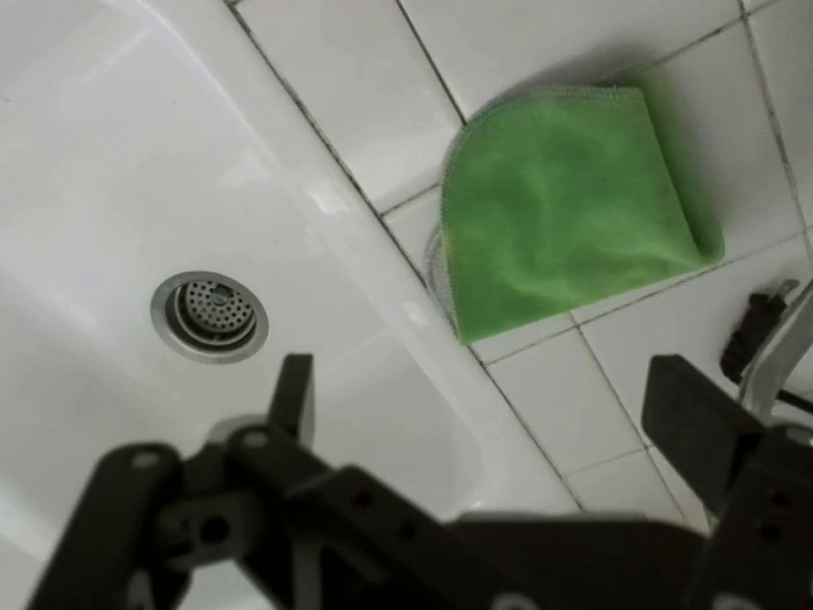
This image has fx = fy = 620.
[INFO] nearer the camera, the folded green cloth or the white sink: folded green cloth
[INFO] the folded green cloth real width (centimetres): 10.6
